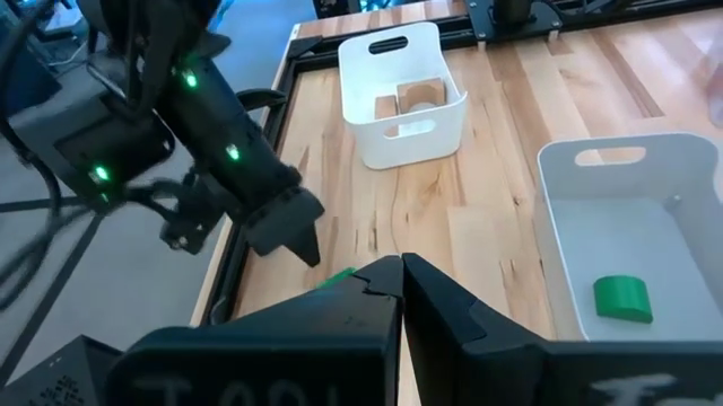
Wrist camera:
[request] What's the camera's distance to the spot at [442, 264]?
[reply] Approx. 0.369 meters
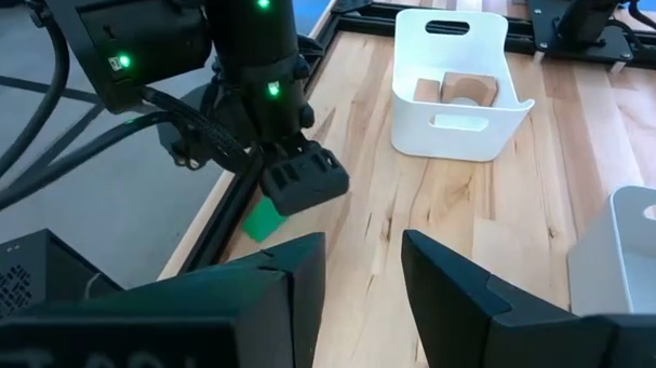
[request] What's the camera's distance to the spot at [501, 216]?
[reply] Approx. 0.352 meters
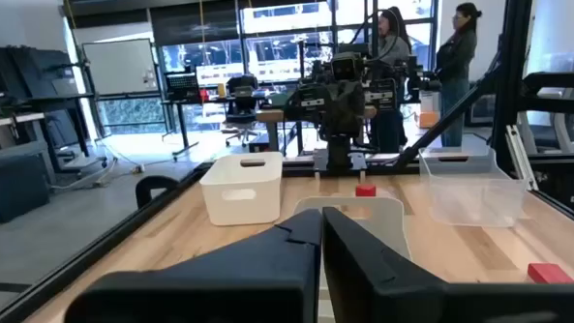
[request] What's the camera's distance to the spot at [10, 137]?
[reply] Approx. 3.392 meters
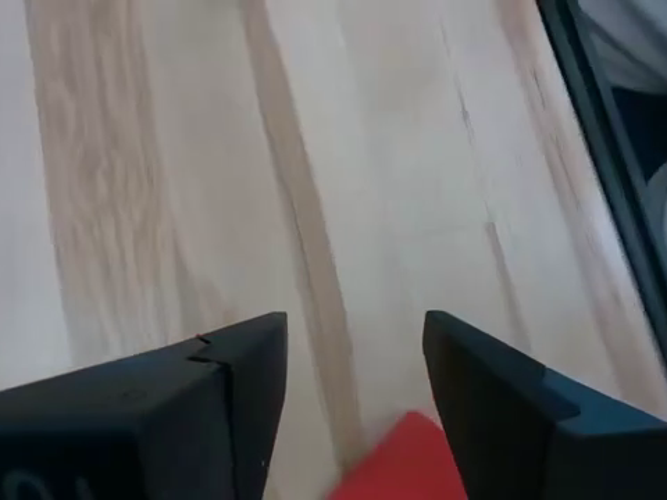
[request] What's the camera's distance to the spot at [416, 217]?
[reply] Approx. 0.197 meters
